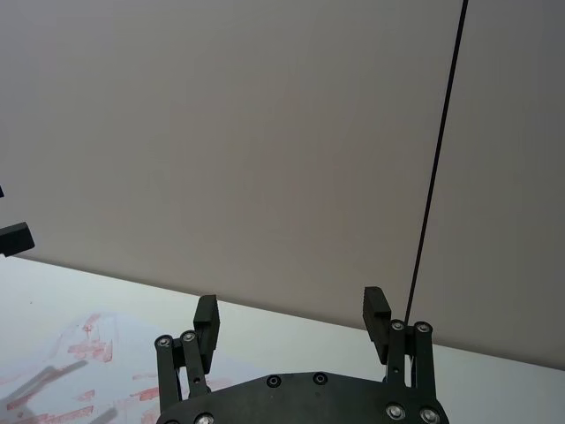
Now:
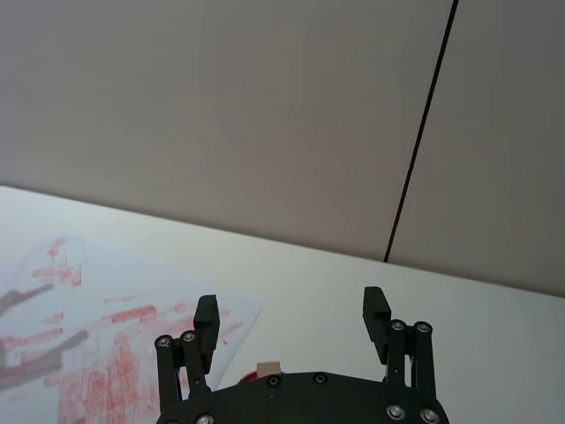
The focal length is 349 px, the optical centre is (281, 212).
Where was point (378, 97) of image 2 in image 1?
[385, 186]
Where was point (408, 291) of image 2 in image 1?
hidden
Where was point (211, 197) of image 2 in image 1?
[234, 274]
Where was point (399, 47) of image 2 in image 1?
[400, 144]
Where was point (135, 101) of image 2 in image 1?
[170, 189]
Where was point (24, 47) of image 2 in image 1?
[80, 147]
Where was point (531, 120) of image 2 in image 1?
[527, 204]
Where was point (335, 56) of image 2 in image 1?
[345, 153]
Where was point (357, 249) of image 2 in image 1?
hidden
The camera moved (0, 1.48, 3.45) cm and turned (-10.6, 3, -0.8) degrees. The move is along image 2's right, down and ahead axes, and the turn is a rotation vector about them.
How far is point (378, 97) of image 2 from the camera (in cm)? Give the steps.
Match in image 1: (385, 186)
Lens distortion: small
Without the rotation = (385, 186) rotated by (10.6, -3, 0.8) degrees = (369, 122)
Shift in y = 122 - 97 = 25 px
Pixels from centre = 122 - 212 = -90 px
Depth = (focal length * move down - pixels from centre * move ahead) / shift = (349 * 1.48 - (-90) * 3.45) / 25 = (516.52 - (-310.5)) / 25 = 827.02 / 25 = 33.1 cm
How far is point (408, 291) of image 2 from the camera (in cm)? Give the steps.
Match in image 1: hidden, so can't triangulate
Depth by eye ~ 38.7 cm
